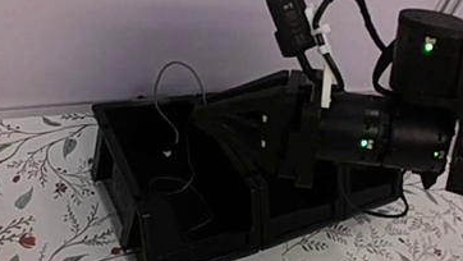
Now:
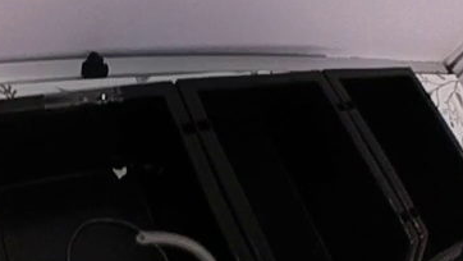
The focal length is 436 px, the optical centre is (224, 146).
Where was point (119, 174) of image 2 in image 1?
[167, 155]
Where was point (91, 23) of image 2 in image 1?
[138, 77]
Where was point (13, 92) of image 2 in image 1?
hidden
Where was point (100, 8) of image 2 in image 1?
[144, 67]
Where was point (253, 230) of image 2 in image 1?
[243, 154]
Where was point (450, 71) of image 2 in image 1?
hidden
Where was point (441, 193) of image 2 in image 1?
hidden
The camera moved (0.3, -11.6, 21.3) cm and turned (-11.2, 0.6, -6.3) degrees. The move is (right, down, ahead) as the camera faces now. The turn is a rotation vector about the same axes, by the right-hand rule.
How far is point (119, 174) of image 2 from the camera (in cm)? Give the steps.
Same point in image 1: (167, 155)
Lens distortion: small
Corrected for the turn = (167, 155) rotated by (11.2, -0.6, 6.3) degrees = (165, 62)
Shift in y = 62 − 174 = -112 px
Pixels from centre = 62 − 146 = -84 px
Depth = (focal length × move down − pixels from centre × move ahead) ÷ shift = (436 × (-11.6) − (-84) × 21.3) ÷ (-112) = (-5057.6 − (-1789.2)) ÷ (-112) = -3268.4 ÷ (-112) = 29.2 cm
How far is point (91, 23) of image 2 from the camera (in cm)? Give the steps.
Same point in image 1: (138, 77)
Lens distortion: too large to triangulate
Depth ≈ 32.9 cm
